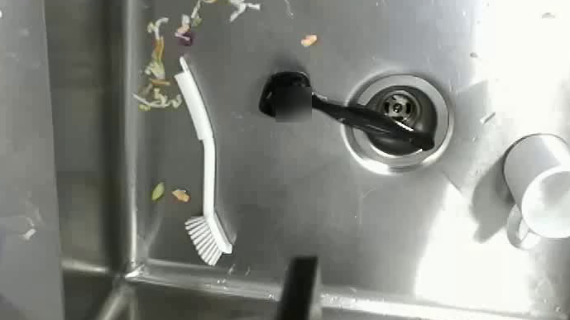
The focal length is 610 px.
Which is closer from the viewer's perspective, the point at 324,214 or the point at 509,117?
the point at 509,117

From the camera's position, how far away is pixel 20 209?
575 millimetres

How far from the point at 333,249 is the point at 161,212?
218mm

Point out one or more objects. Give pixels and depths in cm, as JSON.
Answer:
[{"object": "drain", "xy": [399, 107], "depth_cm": 69.0}, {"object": "sink", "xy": [314, 218], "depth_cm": 75.9}, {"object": "white mug", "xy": [548, 187], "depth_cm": 64.2}, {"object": "side wall", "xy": [89, 121], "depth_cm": 71.7}]

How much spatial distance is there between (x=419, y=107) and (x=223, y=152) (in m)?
0.235

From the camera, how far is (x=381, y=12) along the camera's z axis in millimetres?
652

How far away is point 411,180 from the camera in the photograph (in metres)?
0.725

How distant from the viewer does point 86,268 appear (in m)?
0.741

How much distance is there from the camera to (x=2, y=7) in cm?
50.5

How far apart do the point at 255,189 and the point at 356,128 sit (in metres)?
0.145

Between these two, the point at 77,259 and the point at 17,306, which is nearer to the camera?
the point at 17,306

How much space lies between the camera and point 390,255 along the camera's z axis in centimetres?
76.8

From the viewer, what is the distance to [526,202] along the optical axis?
25.09 inches

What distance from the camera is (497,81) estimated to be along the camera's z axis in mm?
666

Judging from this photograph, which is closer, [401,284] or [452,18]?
[452,18]

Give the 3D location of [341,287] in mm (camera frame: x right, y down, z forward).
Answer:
(75, 170, 795)

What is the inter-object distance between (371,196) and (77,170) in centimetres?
33.9

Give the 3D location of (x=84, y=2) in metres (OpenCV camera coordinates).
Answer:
(-0.200, -0.159, 0.668)
